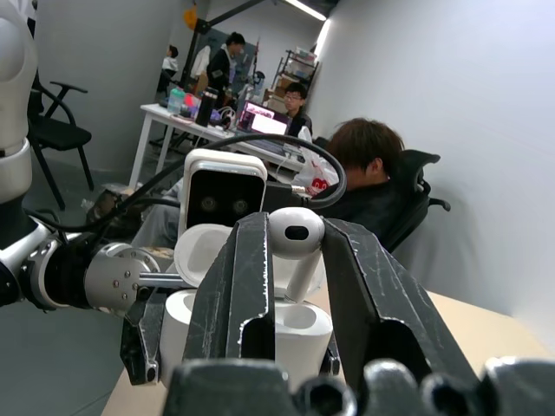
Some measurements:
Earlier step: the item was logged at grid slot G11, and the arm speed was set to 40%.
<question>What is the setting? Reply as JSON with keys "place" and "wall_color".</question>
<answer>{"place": "office or lab", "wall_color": "white"}</answer>
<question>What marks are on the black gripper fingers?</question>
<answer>They have pale scratches and worn edges.</answer>
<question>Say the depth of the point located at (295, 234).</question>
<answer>0.097 m</answer>
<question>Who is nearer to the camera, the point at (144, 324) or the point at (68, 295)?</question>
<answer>The point at (144, 324)</answer>
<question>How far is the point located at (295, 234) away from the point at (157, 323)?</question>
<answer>0.068 m</answer>
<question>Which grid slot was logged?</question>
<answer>Grid slot G11</answer>
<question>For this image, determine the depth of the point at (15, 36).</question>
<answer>0.208 m</answer>
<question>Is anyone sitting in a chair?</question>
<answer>Yes, a person with brown hair is sitting in a black chair.</answer>
